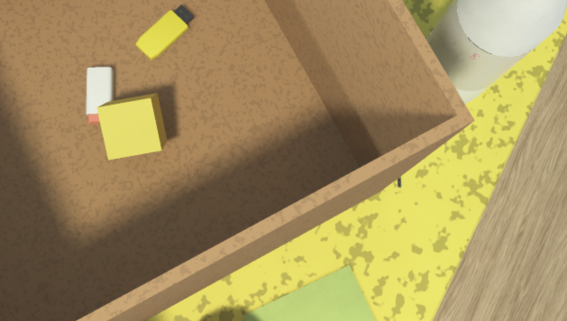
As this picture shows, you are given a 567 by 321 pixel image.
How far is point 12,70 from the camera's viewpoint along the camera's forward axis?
519mm

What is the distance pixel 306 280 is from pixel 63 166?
0.20 m

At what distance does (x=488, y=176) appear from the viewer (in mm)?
526

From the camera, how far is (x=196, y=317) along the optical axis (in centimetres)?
49.5

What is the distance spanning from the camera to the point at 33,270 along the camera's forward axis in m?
0.49

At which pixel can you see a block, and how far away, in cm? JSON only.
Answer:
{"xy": [132, 126], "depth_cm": 47.3}

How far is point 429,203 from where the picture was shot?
20.47 inches

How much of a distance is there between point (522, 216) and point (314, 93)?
94.2 centimetres

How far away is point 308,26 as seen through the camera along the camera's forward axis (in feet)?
1.51

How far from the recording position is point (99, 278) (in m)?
0.49

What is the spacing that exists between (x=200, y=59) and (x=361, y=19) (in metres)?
0.20

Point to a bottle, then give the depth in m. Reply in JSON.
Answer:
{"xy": [511, 5], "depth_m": 0.380}

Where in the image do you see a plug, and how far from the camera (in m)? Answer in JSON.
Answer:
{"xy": [164, 32], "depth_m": 0.524}

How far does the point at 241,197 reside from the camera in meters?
0.51

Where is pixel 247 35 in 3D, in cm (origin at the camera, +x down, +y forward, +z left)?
(-9.8, 53.4, 2.8)

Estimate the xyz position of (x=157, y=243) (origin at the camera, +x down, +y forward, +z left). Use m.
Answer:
(0.060, 0.501, 0.092)
